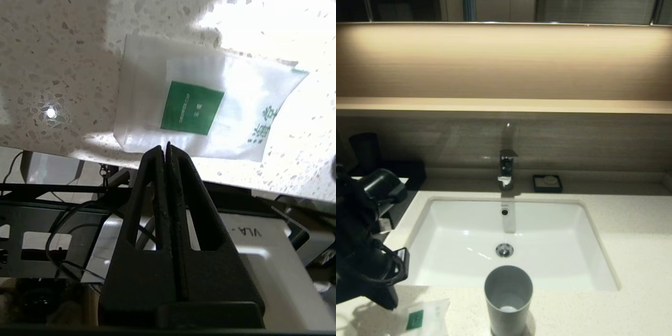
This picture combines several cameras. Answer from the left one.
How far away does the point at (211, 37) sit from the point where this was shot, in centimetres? Along the camera's viewing axis, the point at (211, 37) is 15.3 cm out.
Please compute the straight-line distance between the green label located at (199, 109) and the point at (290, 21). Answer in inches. As the crow flies, the green label located at (199, 109) to the point at (290, 21) is 2.4 in.
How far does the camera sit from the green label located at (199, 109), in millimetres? The depth of the green label located at (199, 109) is 168 mm.
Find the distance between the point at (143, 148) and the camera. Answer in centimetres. The point at (143, 148) sits 18.3 cm from the camera.
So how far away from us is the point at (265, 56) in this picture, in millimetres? Relative to the camera, the point at (265, 56) sits at a depth of 167 mm.
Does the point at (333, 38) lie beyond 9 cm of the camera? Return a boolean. true
